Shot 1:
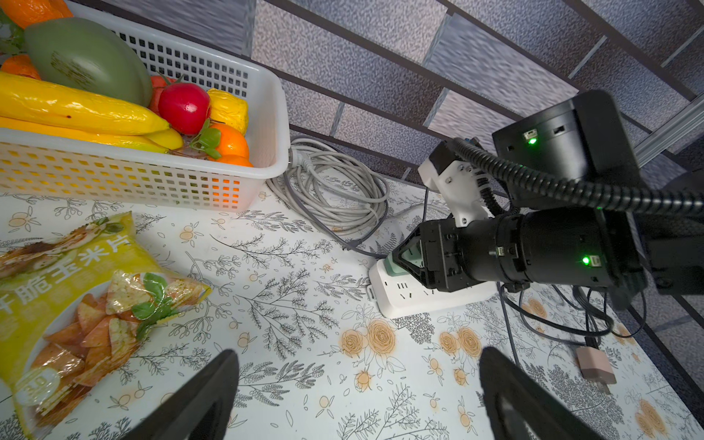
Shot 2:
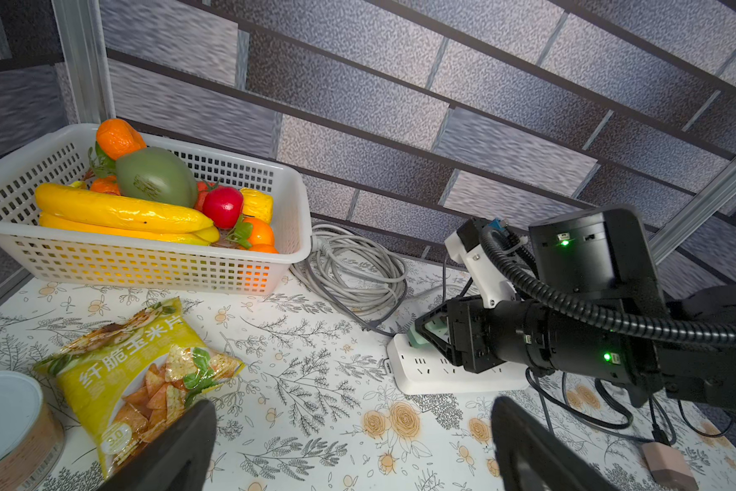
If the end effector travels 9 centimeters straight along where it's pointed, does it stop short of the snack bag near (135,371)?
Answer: Yes
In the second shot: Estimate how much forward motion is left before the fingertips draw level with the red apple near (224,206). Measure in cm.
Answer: 34 centimeters
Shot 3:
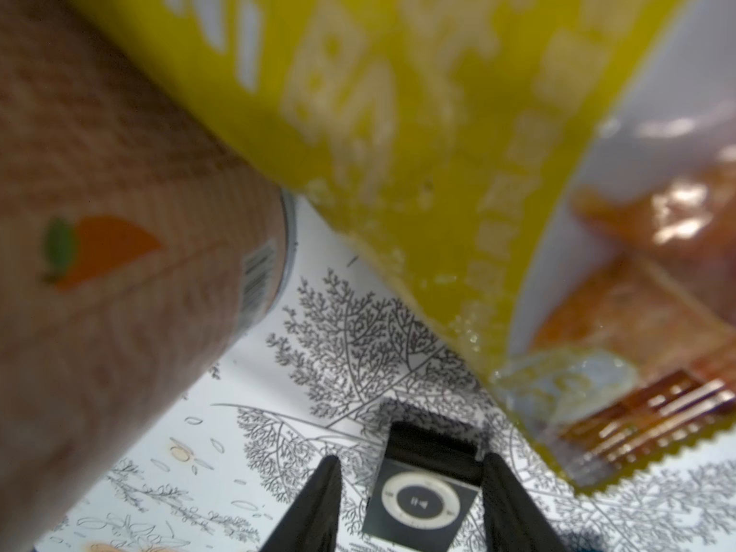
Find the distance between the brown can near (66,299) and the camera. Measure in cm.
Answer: 3 centimeters
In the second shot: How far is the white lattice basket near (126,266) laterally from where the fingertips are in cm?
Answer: Left by 26 centimeters
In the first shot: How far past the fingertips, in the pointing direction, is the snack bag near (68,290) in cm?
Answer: 8 centimeters
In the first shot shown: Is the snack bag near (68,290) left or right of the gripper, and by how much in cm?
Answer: Left by 22 centimeters
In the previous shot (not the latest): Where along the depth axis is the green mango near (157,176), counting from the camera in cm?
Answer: 37 centimeters
